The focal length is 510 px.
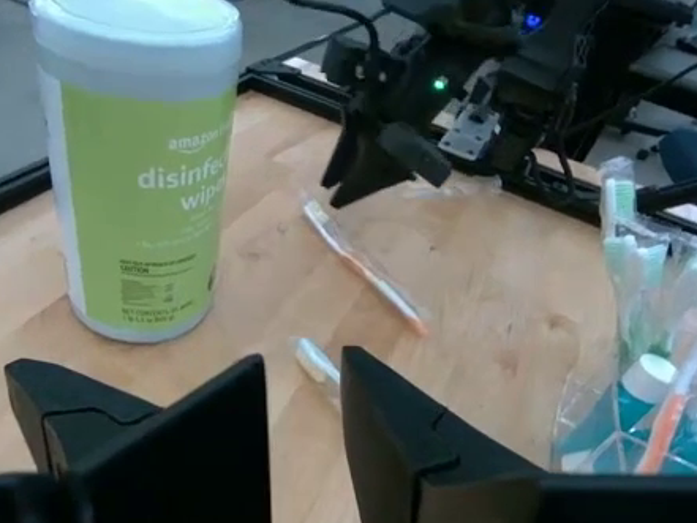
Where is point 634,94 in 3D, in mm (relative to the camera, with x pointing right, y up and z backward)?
(604, 356, -1162)

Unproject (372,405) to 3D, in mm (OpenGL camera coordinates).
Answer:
(4, -23, -83)

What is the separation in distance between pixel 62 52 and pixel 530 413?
0.388 meters

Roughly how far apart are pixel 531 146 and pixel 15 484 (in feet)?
2.298

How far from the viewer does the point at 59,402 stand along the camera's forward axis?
0.071 m

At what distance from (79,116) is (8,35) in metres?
3.496

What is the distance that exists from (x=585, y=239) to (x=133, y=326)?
52.7cm

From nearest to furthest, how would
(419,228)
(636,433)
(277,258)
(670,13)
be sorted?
(636,433)
(277,258)
(419,228)
(670,13)

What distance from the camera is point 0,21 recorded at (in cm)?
299.2

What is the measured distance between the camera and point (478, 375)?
0.421 metres

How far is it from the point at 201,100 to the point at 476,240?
0.391 metres

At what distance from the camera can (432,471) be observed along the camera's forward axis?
6.4 cm

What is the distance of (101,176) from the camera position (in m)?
0.264

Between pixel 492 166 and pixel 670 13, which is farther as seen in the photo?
pixel 670 13

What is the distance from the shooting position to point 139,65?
22.9 centimetres

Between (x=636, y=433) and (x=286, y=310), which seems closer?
(x=636, y=433)

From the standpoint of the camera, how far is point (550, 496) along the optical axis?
3.9cm

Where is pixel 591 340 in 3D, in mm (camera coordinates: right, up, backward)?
(221, -73, -493)

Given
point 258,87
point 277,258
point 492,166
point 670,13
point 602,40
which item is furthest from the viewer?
point 602,40

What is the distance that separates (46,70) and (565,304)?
1.578 ft

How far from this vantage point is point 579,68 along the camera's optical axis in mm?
595

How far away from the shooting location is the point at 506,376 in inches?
16.85

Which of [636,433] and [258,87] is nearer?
[636,433]
